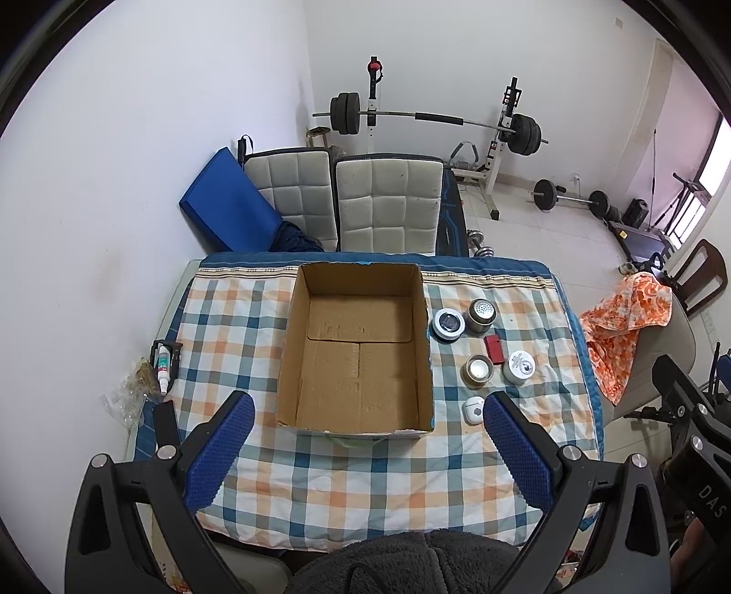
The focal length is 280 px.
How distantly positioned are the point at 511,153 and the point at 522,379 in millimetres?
2317

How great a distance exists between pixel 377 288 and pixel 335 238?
628mm

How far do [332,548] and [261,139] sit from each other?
1.562 metres

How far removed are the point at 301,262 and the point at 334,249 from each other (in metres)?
0.524

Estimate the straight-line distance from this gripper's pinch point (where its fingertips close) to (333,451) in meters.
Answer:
0.423

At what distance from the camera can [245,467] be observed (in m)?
0.451

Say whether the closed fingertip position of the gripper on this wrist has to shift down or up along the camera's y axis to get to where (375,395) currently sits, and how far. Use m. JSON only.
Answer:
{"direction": "down", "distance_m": 0.135}

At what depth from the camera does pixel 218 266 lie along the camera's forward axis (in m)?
0.725

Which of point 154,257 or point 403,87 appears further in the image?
point 403,87

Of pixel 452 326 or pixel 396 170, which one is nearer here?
pixel 452 326

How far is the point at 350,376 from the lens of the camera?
56.1 centimetres

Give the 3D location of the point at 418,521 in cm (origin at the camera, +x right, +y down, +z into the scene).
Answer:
(9.1, 38.0, 39.3)

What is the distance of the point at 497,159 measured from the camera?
1.830 metres

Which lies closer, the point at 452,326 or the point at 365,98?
the point at 452,326

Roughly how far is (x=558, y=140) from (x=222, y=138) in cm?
256.9

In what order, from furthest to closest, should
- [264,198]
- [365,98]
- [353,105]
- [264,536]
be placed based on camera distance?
[365,98], [353,105], [264,198], [264,536]

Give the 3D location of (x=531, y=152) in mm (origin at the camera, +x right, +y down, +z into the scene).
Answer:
(1188, -1144, 1548)

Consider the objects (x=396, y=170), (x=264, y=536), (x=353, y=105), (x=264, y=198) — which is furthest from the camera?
(x=353, y=105)

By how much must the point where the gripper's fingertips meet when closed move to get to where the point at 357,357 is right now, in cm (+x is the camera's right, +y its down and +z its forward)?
(-2.0, 6.6, 45.4)

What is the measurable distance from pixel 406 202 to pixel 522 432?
1.016m

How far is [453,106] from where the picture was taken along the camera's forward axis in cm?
166.8

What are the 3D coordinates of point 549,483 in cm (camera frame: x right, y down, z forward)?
(5.5, 5.2, 5.9)

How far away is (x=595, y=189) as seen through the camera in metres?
2.021

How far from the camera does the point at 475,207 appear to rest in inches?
79.95

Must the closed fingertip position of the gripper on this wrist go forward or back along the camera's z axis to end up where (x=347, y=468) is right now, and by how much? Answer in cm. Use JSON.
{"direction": "forward", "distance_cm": 33.0}

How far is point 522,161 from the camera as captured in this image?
6.635 ft

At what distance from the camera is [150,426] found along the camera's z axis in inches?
18.84
